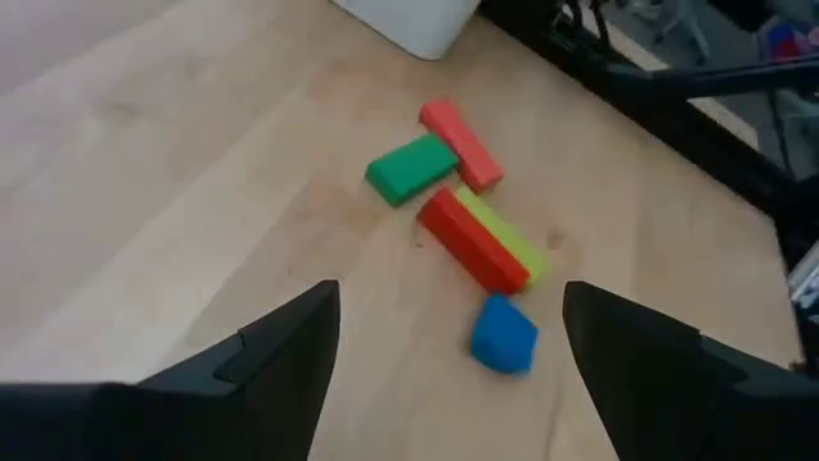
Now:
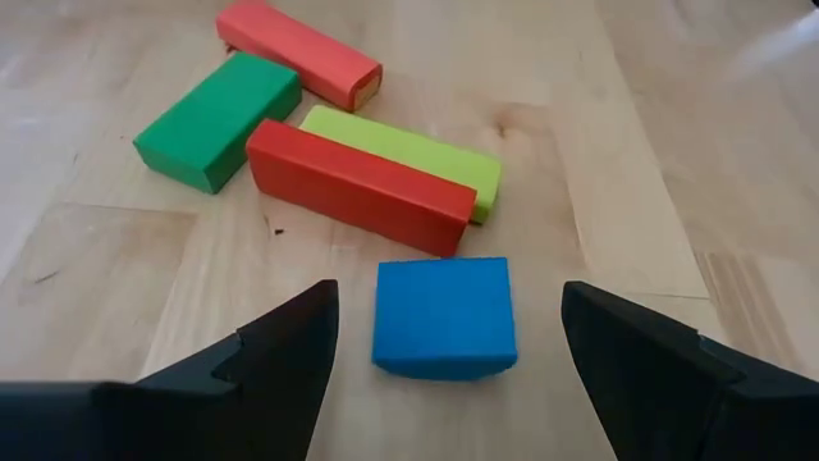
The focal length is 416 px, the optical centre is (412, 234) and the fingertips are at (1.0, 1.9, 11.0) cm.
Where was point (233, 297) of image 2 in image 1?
[389, 272]
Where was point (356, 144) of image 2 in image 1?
[477, 219]
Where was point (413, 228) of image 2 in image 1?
[490, 278]
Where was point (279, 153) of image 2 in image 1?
[443, 208]
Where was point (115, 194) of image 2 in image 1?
[346, 185]
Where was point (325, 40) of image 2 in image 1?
[480, 147]
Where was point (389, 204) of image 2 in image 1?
[485, 260]
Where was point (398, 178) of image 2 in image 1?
[495, 249]
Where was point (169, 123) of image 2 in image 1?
[389, 161]
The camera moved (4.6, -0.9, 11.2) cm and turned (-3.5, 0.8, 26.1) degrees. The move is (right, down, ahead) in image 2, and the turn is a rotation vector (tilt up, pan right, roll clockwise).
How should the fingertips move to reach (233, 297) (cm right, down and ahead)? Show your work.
In image 1: (389, 272)
Lens distortion: small
Corrected for the turn = (389, 272) rotated by (3.5, -0.8, -26.1) degrees = (397, 255)
Shift in x = 397 - 233 = 164 px
Pixels from centre = 397 - 412 = -15 px
Depth = (focal length × move right - pixels from centre × move ahead) / shift = (416 × 4.6 - (-15) × 11.2) / 164 = (1913.6 - (-168)) / 164 = 2081.6 / 164 = 12.7 cm
Right of the camera = (x - centre x) × depth / focal length = (233 - 412) × 12.7 / 416 = -5.5 cm
Down from the camera = (y - centre y) × depth / focal length = (297 - 234) × 12.7 / 416 = 1.9 cm
Offset = (right, down, depth) - fingertips = (-5.5, 1.9, 12.7) - (1.0, 1.9, 11.0) = (-6.5, 0.0, 1.7) cm
Would the fingertips close on that exact spot? no
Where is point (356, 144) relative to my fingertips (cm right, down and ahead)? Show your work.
In image 1: (477, 219)
Lens distortion: small
Corrected for the turn = (477, 219) rotated by (3.5, -0.8, -26.1) degrees = (453, 168)
Shift in x = 453 - 356 = 97 px
Pixels from centre = 453 - 412 = 41 px
Depth = (focal length × move right - pixels from centre × move ahead) / shift = (416 × 4.6 - 41 × 11.2) / 97 = (1913.6 - 459.2) / 97 = 1454.4 / 97 = 15.0 cm
Right of the camera = (x - centre x) × depth / focal length = (356 - 412) × 15.0 / 416 = -2.0 cm
Down from the camera = (y - centre y) × depth / focal length = (144 - 234) × 15.0 / 416 = -3.2 cm
Offset = (right, down, depth) - fingertips = (-2.0, -3.2, 15.0) - (1.0, 1.9, 11.0) = (-3.0, -5.1, 4.0) cm
Would the fingertips close on that exact spot? no
